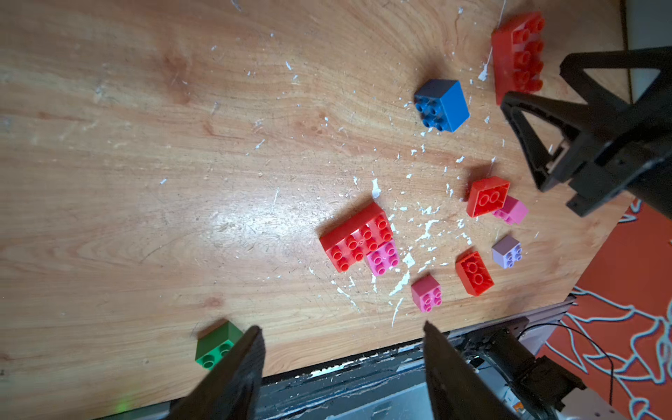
1. How far should you strafe to line up with the blue brick at 439,97?
a) left 74 millimetres b) right 74 millimetres
b) right 74 millimetres
2. Gripper needs to face the green brick at 213,346. What's the shift across and up/down?
a) left 111 millimetres, down 110 millimetres b) right 111 millimetres, up 110 millimetres c) left 111 millimetres, up 110 millimetres d) right 111 millimetres, down 110 millimetres
a) left 111 millimetres, down 110 millimetres
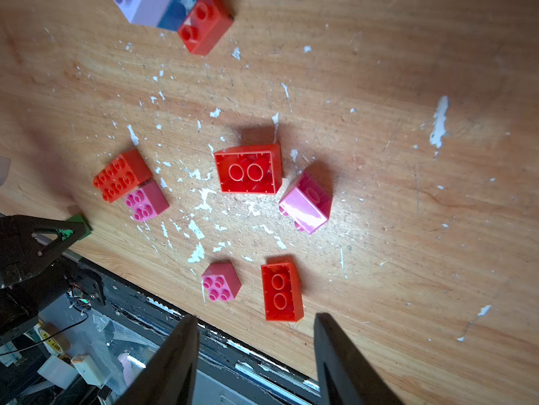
3. How far should you strafe to line up with the pink brick at 147,203?
a) left 116 millimetres b) right 116 millimetres
a) left 116 millimetres
4. Gripper needs to face the lilac brick at 306,203. What's the shift across and up/down?
a) left 33 millimetres, up 15 millimetres b) right 33 millimetres, up 15 millimetres
b) right 33 millimetres, up 15 millimetres
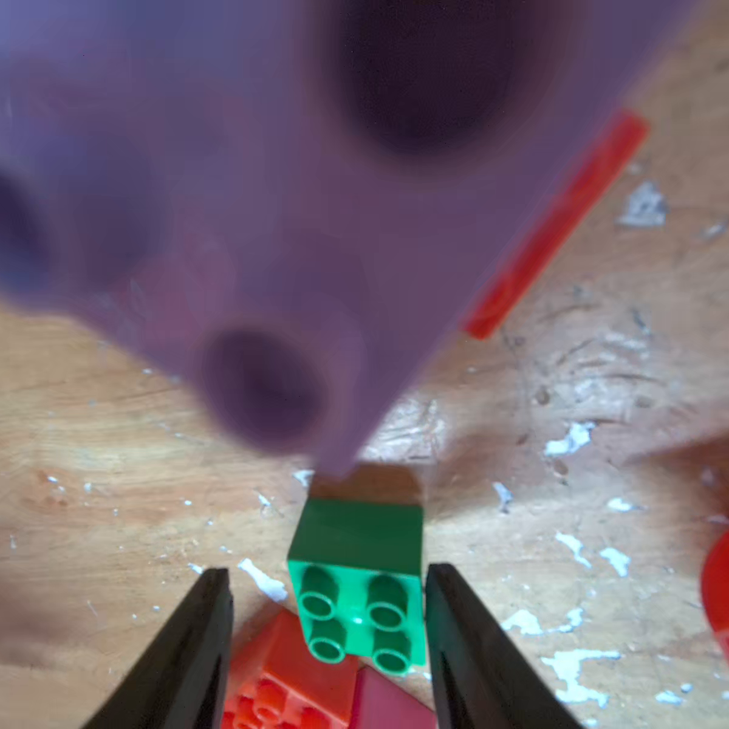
5. How far should you strafe to line up with the green brick at 354,555 (mm)?
Right 6 millimetres.
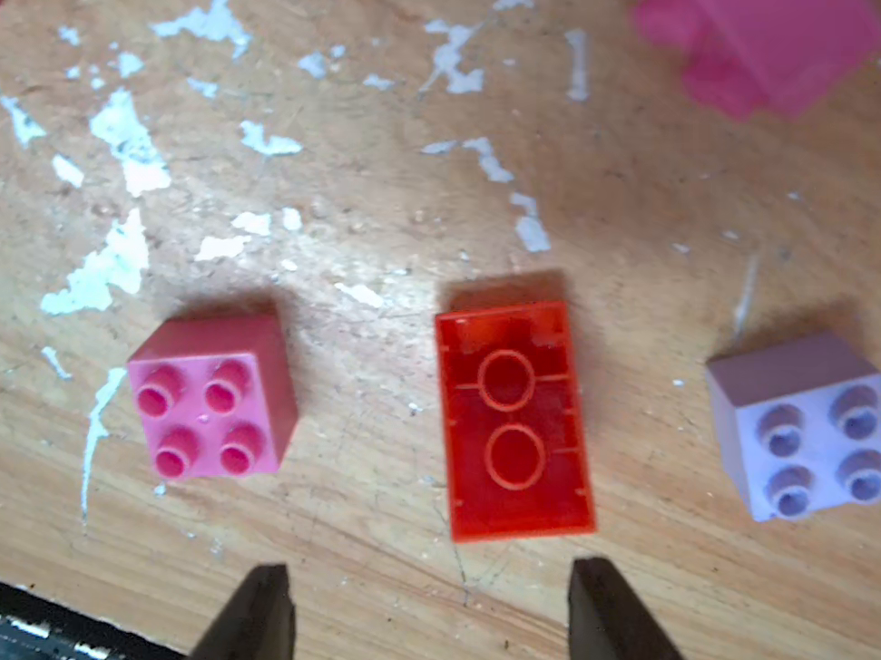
6. How far should you strafe to line up with the lilac lego brick at 803,429?
a) left 84 millimetres b) right 84 millimetres
b) right 84 millimetres
